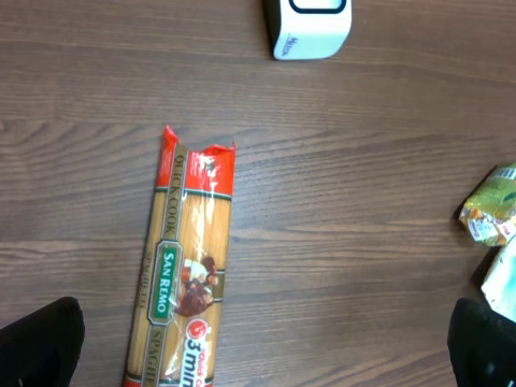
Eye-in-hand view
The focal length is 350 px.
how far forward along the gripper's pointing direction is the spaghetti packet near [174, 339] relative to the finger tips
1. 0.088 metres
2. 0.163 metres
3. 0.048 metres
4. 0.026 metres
2

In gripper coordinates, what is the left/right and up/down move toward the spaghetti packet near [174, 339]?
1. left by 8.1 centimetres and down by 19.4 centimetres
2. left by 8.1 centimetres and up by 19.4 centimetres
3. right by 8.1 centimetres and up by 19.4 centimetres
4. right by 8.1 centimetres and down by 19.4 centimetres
1

